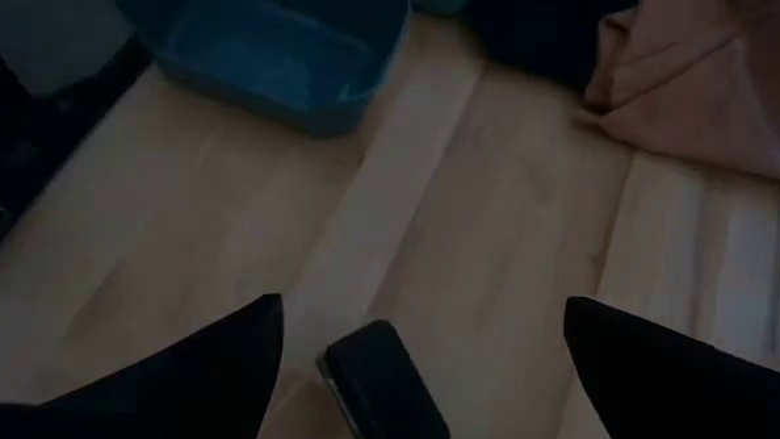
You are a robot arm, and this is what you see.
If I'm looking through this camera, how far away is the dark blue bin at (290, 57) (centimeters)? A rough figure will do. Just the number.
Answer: 30
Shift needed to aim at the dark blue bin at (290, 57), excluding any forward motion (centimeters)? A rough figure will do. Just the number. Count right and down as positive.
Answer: -8, -7
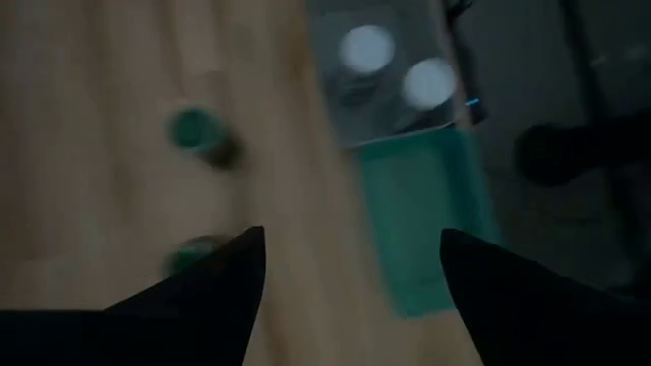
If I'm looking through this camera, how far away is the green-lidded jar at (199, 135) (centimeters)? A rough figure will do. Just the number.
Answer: 29
